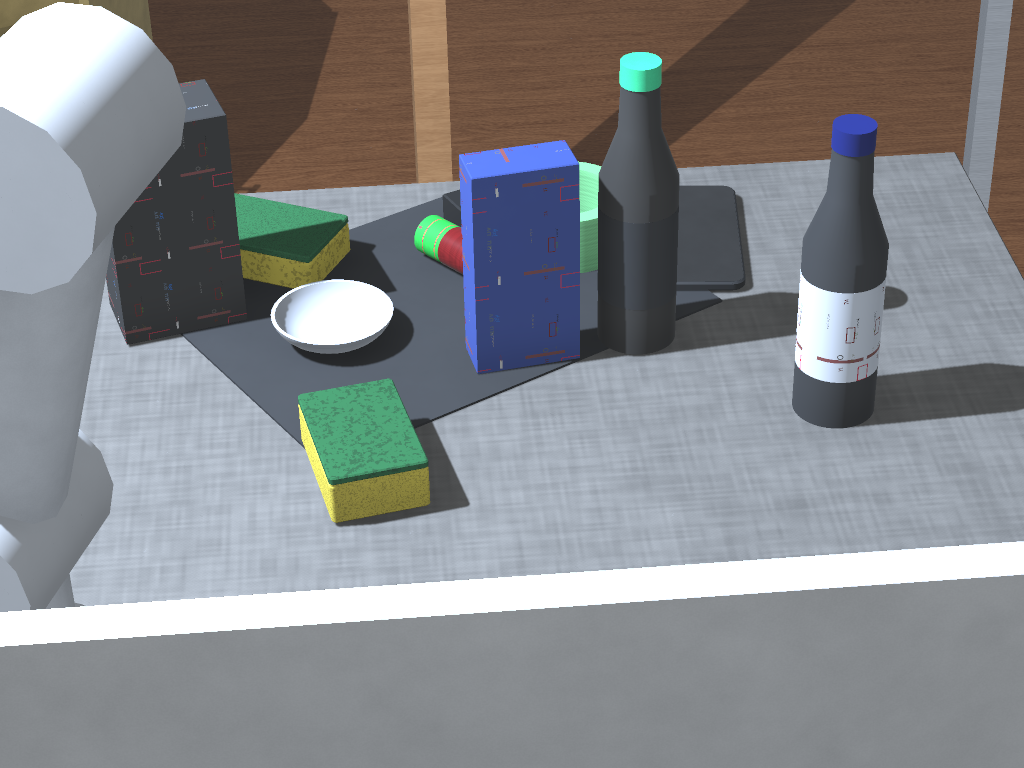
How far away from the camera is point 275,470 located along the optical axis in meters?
1.539

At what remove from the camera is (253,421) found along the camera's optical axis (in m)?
1.589

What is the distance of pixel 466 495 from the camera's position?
4.954 ft

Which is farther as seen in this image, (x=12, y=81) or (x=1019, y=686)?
(x=12, y=81)

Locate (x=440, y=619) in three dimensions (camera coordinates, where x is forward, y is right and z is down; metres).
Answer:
(0.816, -0.027, 0.089)

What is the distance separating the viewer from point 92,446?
4.187 ft

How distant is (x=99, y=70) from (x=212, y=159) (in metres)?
0.545

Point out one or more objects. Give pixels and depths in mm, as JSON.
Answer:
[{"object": "bowl", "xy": [332, 315], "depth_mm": 1696}, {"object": "bottle", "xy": [638, 219], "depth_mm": 1583}]

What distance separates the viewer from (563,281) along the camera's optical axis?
160.4 cm

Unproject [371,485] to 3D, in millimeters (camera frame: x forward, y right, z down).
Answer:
(1472, -96, 69)

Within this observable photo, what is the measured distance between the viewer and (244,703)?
83.1 centimetres

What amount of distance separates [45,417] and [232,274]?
1.709ft

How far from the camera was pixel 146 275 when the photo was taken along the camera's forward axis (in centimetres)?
164.7

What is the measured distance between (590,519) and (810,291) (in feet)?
0.735

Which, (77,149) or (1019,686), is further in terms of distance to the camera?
(77,149)

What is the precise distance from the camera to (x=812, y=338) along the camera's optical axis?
1535 mm

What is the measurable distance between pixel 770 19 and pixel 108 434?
2783mm

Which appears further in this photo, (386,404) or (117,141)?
(386,404)
